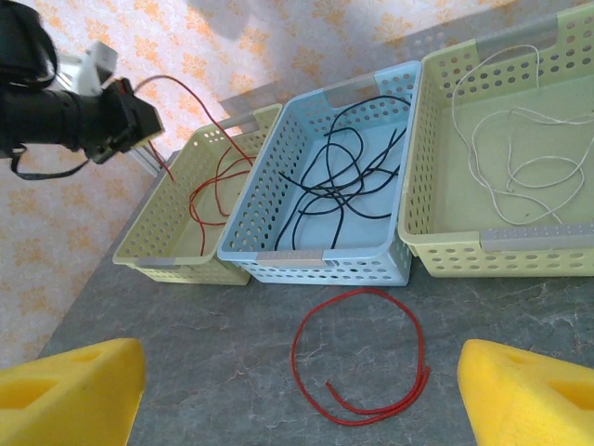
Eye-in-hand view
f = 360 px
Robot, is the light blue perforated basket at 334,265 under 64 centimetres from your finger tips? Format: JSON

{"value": true}

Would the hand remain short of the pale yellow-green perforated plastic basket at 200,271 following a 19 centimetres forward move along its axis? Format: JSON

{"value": true}

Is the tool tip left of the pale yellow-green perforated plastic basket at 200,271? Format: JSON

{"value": false}

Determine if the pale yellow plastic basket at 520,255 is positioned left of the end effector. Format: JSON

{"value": false}

